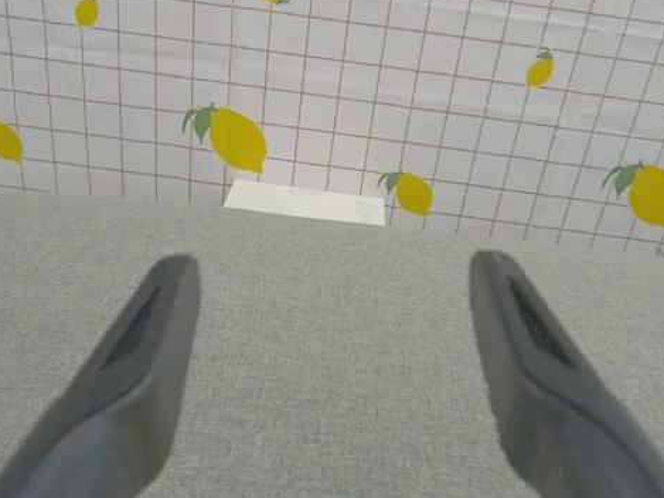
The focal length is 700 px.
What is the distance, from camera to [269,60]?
89.4 cm

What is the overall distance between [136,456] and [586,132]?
942mm

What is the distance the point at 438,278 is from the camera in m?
0.408

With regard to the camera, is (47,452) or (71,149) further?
(71,149)

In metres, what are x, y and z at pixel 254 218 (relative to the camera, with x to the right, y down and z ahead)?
(-0.052, -0.021, 0.460)

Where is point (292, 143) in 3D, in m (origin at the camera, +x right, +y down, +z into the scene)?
(-0.054, -0.149, 0.954)

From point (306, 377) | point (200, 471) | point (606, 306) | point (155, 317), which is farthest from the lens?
point (606, 306)

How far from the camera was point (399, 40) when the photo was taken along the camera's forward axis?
0.876 meters

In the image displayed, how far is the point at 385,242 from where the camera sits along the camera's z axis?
0.450 meters

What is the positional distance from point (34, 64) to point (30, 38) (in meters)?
0.035

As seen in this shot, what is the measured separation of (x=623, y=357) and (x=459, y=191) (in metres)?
0.643

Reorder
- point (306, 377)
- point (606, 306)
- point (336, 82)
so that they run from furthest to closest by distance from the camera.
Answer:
point (336, 82), point (606, 306), point (306, 377)

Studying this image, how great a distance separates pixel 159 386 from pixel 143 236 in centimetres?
34.9

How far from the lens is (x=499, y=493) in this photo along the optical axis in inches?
10.55

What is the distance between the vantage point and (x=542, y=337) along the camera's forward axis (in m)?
0.089

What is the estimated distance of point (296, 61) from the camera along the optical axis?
894 mm

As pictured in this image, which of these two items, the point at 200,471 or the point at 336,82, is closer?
the point at 200,471

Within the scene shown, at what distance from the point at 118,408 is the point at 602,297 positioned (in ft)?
1.239

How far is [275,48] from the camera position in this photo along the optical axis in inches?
34.94

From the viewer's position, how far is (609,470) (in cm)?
6.9

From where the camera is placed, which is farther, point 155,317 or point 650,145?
point 650,145

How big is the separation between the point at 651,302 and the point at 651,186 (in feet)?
2.026

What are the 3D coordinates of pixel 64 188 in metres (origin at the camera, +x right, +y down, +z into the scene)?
(-0.391, -0.090, 0.995)
